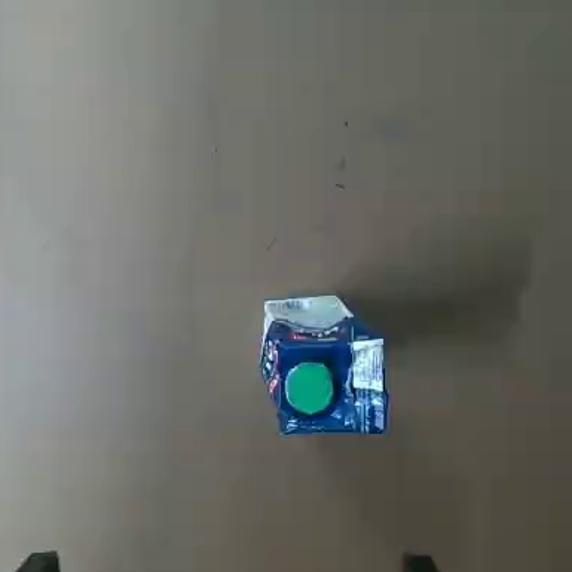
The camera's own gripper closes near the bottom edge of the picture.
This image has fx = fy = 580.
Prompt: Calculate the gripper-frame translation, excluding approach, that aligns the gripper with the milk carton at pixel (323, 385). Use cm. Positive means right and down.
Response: +4.5, -1.1

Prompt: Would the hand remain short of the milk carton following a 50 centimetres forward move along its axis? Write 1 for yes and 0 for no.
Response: 0

